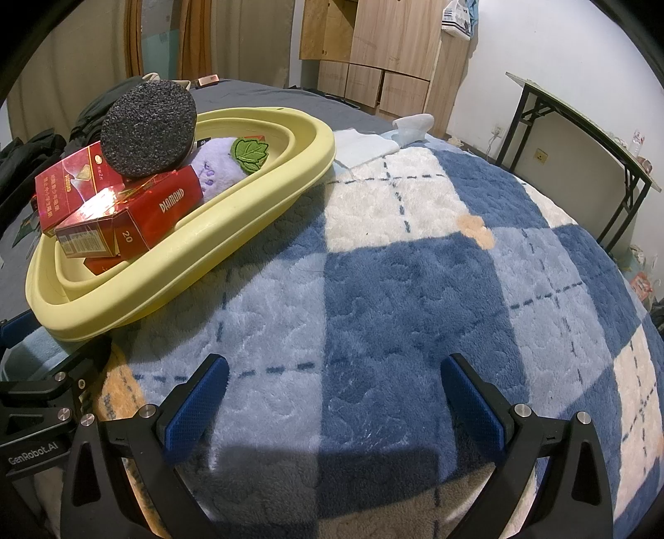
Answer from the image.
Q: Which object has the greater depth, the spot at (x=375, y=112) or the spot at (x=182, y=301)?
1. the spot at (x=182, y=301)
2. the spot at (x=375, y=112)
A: 2. the spot at (x=375, y=112)
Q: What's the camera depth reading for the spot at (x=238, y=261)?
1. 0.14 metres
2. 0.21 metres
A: 1. 0.14 metres
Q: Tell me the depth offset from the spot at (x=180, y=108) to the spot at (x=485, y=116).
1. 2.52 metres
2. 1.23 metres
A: 2. 1.23 metres
